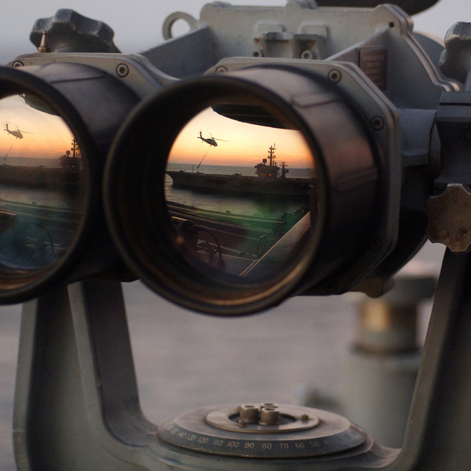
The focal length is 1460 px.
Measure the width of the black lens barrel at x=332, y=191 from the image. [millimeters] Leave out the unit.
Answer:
158
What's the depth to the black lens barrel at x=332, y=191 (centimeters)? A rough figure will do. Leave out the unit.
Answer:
92
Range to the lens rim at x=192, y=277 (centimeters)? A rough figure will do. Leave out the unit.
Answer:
100
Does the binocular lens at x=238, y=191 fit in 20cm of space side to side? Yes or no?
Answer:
yes
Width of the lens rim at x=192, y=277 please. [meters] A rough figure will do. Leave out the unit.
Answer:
0.16
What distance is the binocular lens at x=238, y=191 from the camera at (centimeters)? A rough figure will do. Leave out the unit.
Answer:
103
